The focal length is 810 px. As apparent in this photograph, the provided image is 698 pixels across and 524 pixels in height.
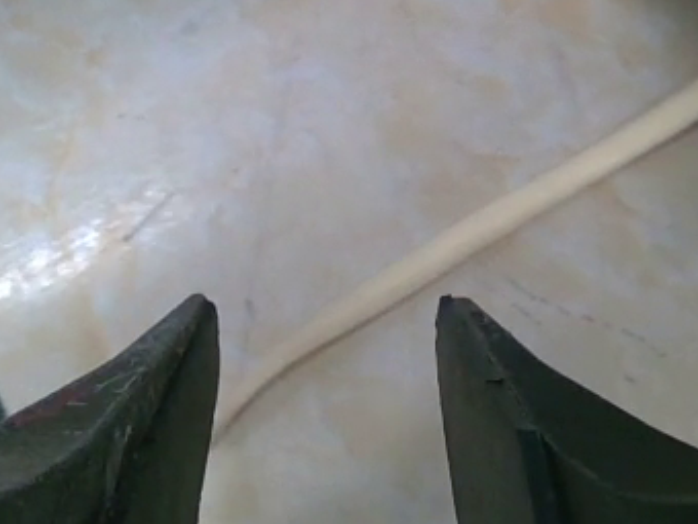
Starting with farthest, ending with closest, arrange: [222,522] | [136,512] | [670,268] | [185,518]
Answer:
[670,268] > [222,522] > [185,518] > [136,512]

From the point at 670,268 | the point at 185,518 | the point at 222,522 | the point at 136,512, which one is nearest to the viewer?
the point at 136,512

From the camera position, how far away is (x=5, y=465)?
76 millimetres

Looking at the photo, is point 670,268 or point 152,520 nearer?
point 152,520

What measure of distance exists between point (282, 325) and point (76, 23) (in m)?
0.121

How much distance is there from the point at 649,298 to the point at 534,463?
16.8cm

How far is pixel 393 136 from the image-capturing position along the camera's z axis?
0.246 meters

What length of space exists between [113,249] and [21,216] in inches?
1.17

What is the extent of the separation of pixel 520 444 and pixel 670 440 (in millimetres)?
15

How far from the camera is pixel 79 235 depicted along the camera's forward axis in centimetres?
23.4

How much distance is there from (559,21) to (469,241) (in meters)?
0.085

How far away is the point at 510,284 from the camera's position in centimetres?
23.3

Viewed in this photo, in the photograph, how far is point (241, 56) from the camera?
254mm

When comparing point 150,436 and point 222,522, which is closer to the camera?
point 150,436

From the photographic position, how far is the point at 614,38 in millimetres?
260

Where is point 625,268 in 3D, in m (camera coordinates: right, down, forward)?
(0.081, 0.002, 0.236)

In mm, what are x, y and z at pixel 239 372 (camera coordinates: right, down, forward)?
(-30, 30, 224)

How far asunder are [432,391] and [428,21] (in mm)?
120

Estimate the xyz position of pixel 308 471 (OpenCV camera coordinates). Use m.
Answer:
(-0.011, 0.055, 0.216)

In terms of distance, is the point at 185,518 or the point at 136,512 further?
the point at 185,518

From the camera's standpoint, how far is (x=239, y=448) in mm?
217

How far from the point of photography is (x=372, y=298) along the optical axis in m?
0.231

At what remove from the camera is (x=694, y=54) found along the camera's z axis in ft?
0.848
